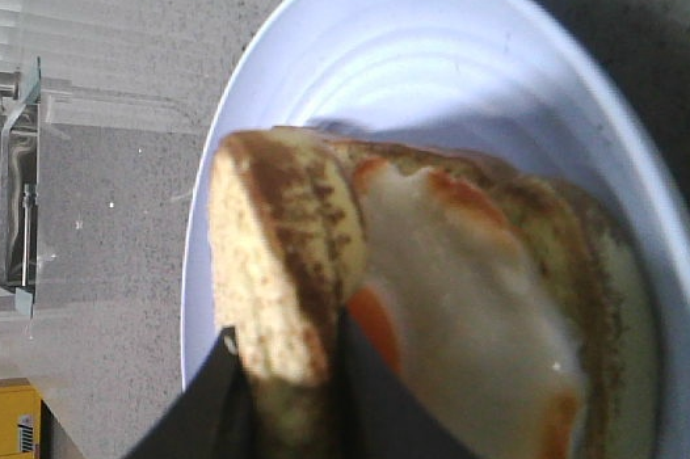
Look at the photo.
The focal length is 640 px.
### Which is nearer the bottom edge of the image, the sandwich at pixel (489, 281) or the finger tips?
the finger tips

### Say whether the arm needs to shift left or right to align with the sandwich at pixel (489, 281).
right

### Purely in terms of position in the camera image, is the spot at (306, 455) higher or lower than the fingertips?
lower

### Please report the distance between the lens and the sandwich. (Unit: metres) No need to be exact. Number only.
0.12

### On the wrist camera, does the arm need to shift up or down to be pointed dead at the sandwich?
up

